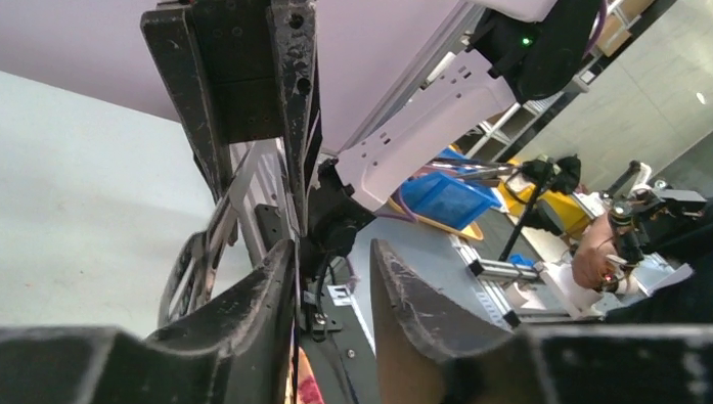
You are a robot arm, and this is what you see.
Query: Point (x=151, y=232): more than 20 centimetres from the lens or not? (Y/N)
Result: Y
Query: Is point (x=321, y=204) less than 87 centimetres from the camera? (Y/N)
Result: Y
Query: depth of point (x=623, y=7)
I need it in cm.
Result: 300.4 centimetres
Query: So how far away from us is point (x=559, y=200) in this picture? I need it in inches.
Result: 103.9 inches
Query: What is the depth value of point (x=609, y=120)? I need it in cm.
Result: 365.9 centimetres
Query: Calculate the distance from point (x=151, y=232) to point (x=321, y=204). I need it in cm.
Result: 18.9 centimetres
